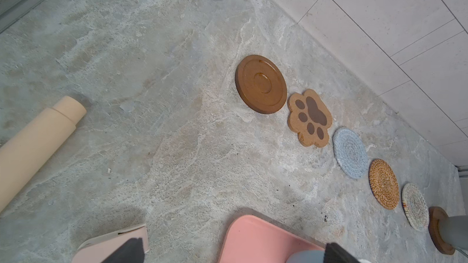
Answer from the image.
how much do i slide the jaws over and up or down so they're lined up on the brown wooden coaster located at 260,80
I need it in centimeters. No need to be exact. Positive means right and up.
[4, 0]
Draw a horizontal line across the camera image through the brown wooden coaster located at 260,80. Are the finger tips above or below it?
Below
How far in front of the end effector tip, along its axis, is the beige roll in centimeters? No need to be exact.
10
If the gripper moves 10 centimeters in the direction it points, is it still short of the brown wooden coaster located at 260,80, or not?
Yes
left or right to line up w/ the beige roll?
left
